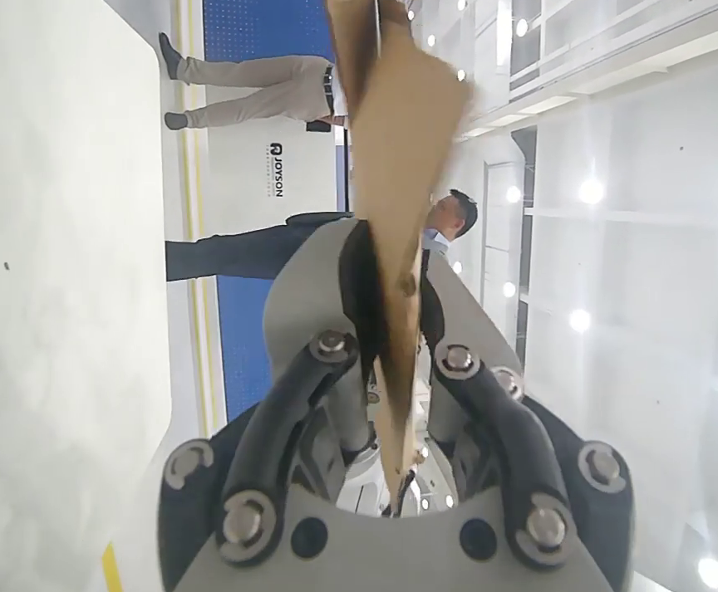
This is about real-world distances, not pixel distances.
Going straight from the spot at (324, 165) to the spot at (513, 38) covers 395 centimeters.
From the lens, the spot at (584, 384) is about 475 centimeters away.
Between the spot at (673, 32) and the spot at (31, 29), the one closer to the camera is the spot at (31, 29).
